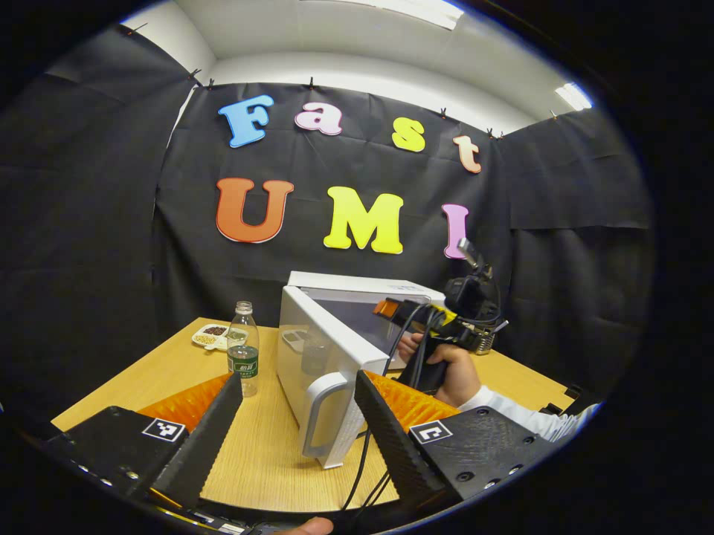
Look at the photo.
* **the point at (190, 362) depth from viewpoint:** 393mm
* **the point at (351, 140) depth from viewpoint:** 932mm
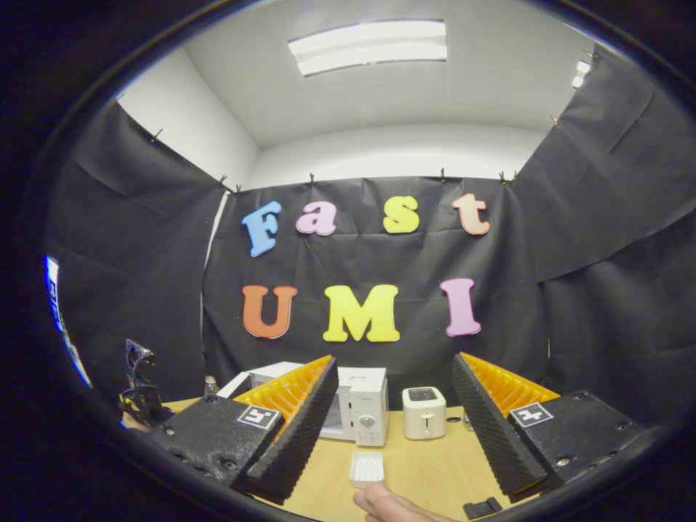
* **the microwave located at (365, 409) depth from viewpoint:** 483mm
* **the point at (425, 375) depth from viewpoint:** 876mm
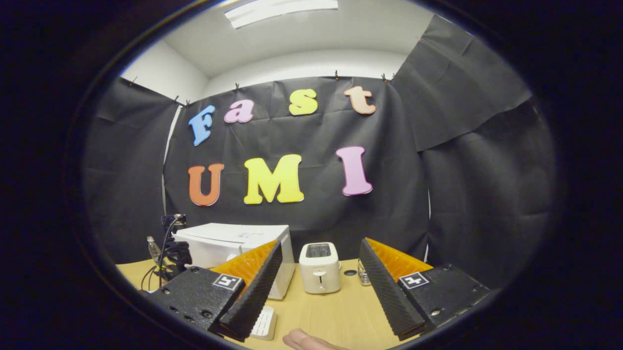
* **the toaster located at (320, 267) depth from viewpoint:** 404mm
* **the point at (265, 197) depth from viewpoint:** 865mm
